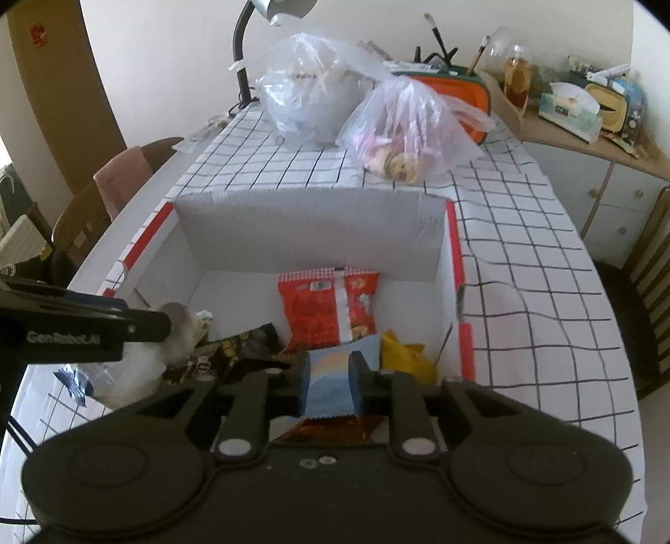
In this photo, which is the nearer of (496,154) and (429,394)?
(429,394)

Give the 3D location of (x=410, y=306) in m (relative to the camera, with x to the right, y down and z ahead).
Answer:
(0.079, 0.020, 0.299)

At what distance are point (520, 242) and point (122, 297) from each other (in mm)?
440

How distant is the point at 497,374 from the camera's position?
24.2 centimetres

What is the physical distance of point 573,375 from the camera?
0.726 ft

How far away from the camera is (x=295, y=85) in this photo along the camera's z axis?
45.8 cm

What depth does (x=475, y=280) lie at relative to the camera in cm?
30.9

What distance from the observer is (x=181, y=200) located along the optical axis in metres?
0.286

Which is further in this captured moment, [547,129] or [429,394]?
[547,129]

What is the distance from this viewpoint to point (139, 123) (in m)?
0.878

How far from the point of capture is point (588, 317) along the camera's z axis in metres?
0.258

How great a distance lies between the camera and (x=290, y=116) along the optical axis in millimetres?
497

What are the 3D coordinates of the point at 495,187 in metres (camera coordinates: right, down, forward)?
(0.257, -0.152, 0.419)

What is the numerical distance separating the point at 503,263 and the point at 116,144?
7.709 feet

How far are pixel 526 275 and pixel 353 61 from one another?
35.0cm

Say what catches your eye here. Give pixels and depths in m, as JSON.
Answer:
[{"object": "light-blue packet", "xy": [329, 377], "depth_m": 0.182}, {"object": "yellow wrapper", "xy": [402, 356], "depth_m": 0.225}, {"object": "dark wrapper", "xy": [239, 352], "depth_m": 0.247}, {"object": "desk lamp", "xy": [238, 39], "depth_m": 0.556}, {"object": "red snack bag", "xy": [331, 306], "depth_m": 0.272}]

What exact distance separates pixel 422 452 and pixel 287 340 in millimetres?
241

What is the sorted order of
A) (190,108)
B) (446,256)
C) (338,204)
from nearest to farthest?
(446,256) → (338,204) → (190,108)
